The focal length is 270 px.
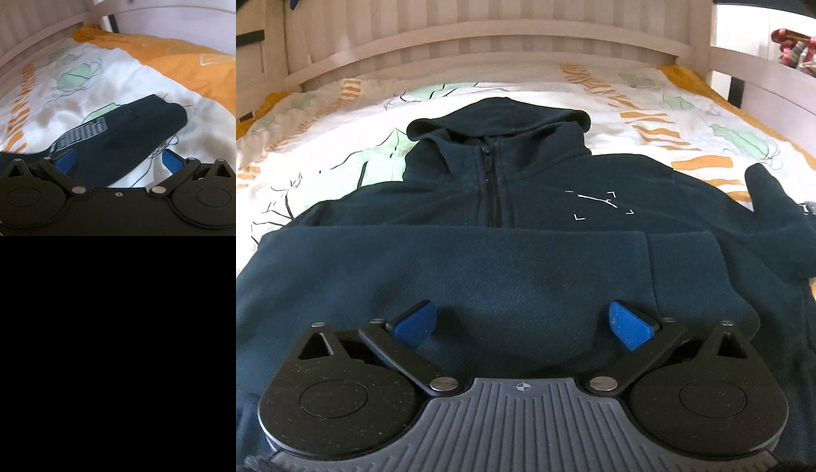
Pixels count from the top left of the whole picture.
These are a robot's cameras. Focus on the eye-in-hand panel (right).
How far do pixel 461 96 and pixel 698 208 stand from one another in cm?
47.6

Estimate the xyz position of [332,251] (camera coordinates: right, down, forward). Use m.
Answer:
(-0.142, 0.007, 0.165)

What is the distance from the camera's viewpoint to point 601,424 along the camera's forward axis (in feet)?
0.154

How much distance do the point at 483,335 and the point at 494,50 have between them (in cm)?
109.9

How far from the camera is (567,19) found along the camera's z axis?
31.12 inches

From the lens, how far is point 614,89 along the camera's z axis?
0.640 meters

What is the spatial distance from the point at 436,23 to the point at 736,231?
1.173 metres

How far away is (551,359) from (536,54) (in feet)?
3.521

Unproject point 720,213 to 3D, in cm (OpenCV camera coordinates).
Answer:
(17.4, -2.6, 18.9)

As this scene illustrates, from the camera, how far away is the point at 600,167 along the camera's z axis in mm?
241

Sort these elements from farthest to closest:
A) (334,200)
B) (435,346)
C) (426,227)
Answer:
1. (334,200)
2. (426,227)
3. (435,346)

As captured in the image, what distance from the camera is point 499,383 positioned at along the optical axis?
0.203 feet

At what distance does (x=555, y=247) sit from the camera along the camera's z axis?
0.161 metres

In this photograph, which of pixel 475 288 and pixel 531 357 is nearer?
pixel 531 357

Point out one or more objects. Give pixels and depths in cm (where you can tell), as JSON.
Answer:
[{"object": "slatted headboard", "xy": [489, 33], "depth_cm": 79.9}, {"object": "patterned bedspread", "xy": [344, 120]}, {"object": "small white logo", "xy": [598, 203], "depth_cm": 20.4}, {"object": "dark navy zip hoodie", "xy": [526, 203], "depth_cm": 20.9}]

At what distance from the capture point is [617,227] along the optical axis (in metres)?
0.181

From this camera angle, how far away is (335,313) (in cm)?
13.5

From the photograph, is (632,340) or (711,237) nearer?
(632,340)
